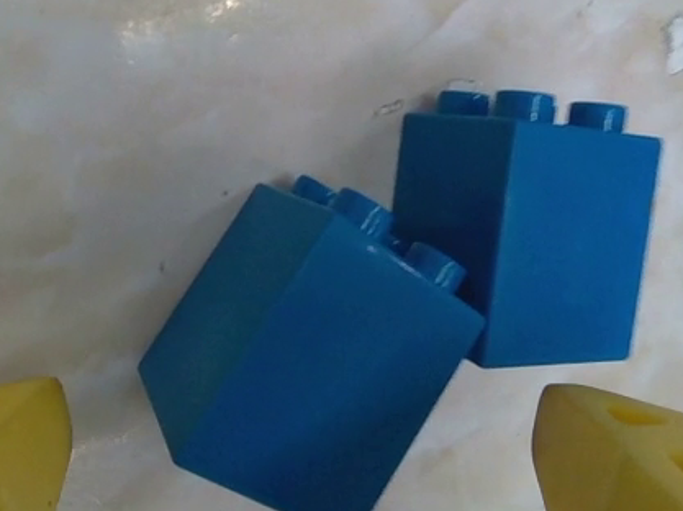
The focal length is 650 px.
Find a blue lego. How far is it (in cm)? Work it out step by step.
Pixel: (295, 374)
Opposite edges: (225, 486), (391, 216)
Size in the image = sqrt((391 - 225)**2 + (486 - 216)**2) = 317 px
True size ~ 4.2 cm
Depth = focal length * true size / size in the image = 650 * 4.2 / 317 = 8.6 cm
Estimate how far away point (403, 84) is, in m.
0.12
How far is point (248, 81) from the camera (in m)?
0.11
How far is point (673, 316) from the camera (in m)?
0.16
